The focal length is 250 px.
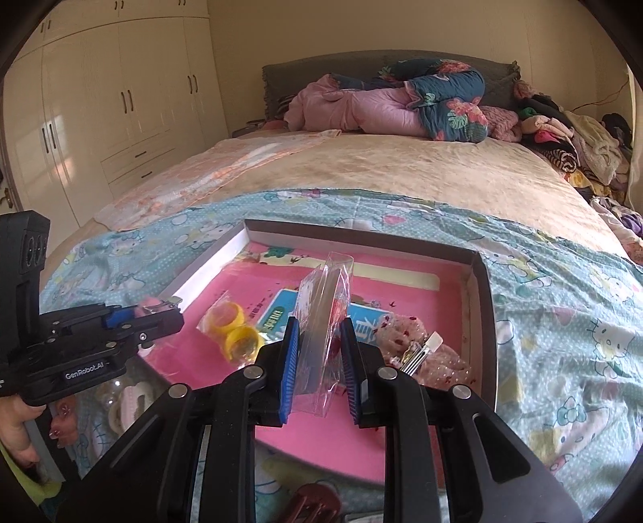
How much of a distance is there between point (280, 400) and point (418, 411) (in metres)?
0.041

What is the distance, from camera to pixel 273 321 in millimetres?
228

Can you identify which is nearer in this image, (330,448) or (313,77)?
(330,448)

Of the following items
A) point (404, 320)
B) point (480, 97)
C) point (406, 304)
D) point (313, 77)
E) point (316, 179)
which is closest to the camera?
point (404, 320)

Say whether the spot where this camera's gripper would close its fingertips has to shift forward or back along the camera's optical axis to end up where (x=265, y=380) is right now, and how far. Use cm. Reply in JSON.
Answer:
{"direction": "back", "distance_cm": 5.5}

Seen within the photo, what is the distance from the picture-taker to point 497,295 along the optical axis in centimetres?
21.2

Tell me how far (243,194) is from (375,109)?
2.755 feet

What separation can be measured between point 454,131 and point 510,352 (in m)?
1.027

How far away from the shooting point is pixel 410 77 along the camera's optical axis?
1.049m

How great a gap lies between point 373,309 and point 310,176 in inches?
16.32

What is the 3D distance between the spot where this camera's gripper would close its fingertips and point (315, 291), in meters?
0.023

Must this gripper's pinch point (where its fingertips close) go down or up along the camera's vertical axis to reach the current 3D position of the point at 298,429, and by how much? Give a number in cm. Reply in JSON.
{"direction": "down", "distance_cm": 8.0}

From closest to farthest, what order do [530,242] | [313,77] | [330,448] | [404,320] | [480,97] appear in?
[330,448] → [404,320] → [530,242] → [480,97] → [313,77]

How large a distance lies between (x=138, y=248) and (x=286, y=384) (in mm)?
475

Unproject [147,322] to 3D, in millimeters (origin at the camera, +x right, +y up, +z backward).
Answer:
(-119, -40, -138)

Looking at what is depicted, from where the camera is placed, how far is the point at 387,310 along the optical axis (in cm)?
22.4

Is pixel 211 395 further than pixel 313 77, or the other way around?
pixel 313 77

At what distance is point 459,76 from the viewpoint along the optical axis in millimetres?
797

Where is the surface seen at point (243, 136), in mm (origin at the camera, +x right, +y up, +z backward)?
(-531, 889, -1507)

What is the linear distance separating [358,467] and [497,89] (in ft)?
6.801

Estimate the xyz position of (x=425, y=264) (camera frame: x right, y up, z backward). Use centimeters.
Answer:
(11.7, 0.0, -25.4)

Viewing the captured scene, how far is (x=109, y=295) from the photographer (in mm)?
240

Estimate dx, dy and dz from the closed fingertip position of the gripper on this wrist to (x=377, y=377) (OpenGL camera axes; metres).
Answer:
(0.018, 0.000, 0.056)

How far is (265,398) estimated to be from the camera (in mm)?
68

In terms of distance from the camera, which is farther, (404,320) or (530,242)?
(530,242)

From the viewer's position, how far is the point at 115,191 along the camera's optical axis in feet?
4.863

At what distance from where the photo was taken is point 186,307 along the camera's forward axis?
251 millimetres
